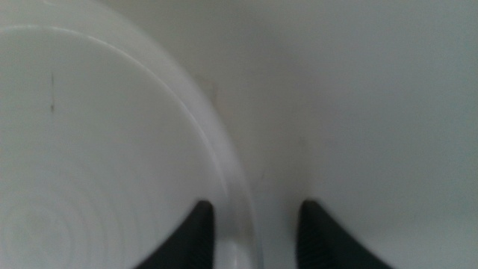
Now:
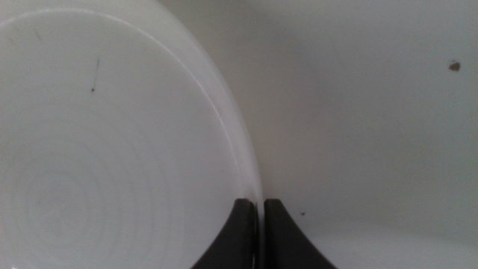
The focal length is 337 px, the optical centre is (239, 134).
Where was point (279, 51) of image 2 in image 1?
out of view
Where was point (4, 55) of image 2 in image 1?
out of view
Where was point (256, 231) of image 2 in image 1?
on the gripper
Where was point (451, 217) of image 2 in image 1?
out of view
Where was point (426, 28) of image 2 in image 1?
out of view
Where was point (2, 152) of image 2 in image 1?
out of view
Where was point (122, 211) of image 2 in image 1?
out of view
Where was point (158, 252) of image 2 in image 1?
out of view
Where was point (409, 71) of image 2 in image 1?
out of view
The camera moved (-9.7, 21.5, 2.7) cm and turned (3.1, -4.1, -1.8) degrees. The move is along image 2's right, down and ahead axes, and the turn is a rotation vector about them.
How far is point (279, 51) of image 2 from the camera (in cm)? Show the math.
Match in image 1: out of view, so can't triangulate
Depth by eye ≈ 13.0 cm
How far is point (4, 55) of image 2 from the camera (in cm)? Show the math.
Match in image 1: out of view, so can't triangulate
Depth by eye ≈ 14.8 cm
